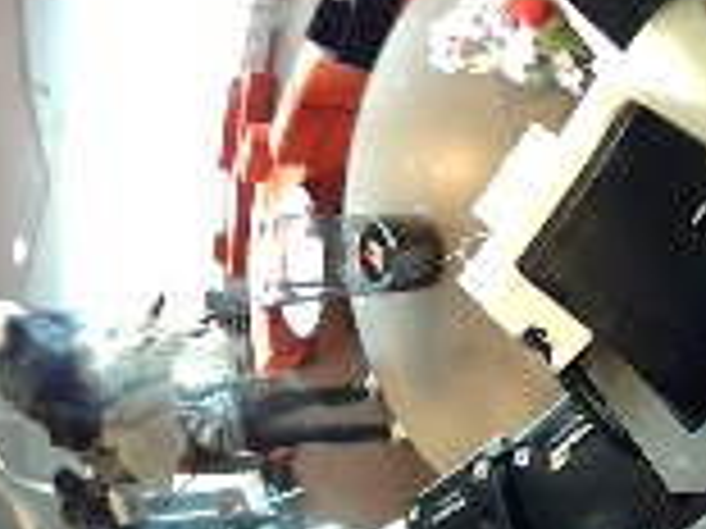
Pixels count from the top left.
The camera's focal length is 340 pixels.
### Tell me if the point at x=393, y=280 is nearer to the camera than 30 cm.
No

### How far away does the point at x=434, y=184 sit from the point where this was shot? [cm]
50.7 cm from the camera.

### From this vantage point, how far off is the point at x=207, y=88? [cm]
Its depth is about 415.3 cm.

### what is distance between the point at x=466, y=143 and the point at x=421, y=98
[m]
Somewhere around 0.138 m.

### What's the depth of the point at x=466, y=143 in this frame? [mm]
438 mm, roughly.

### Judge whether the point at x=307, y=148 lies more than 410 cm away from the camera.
No

